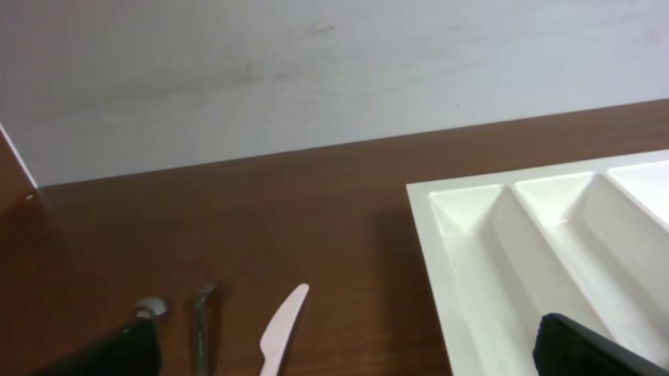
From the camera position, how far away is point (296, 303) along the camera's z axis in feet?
1.11

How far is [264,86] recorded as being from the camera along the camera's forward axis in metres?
0.59

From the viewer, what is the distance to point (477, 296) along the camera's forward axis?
1.016 feet

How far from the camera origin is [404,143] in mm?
586

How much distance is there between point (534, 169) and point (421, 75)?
0.26 meters

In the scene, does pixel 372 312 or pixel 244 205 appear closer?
pixel 372 312

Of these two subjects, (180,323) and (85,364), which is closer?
(85,364)

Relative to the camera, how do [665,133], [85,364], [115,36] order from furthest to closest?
1. [115,36]
2. [665,133]
3. [85,364]

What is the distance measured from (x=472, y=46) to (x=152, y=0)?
44.0 centimetres

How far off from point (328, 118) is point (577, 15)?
1.224 ft

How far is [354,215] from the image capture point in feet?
1.46

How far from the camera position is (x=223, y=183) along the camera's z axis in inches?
22.73

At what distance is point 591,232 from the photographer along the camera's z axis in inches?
13.29

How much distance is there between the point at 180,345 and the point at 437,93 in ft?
1.53

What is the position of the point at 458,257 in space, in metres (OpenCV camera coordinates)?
(0.111, 0.061, 0.351)

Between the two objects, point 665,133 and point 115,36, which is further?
point 115,36

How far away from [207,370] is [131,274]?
0.18m

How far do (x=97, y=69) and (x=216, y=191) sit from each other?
0.25 metres

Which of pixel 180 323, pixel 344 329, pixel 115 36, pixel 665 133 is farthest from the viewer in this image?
pixel 115 36

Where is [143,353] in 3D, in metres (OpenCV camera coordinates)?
(-0.043, 0.037, 0.090)

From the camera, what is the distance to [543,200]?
359 millimetres

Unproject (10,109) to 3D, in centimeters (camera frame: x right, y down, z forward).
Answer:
(-49.6, -12.1, 62.8)

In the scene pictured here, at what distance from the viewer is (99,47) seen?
1.892ft
